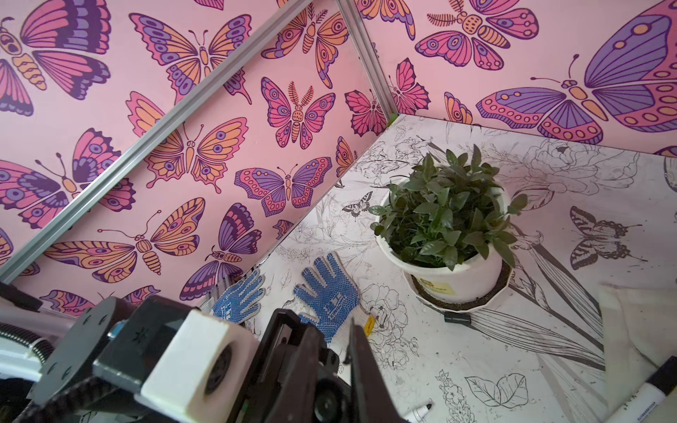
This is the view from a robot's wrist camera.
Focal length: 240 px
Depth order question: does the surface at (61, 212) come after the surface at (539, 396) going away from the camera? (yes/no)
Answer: Yes
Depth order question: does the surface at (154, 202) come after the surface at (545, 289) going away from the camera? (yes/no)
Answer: Yes
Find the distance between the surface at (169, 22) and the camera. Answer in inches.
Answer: ~18.9 inches
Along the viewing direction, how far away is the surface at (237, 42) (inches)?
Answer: ~21.4 inches
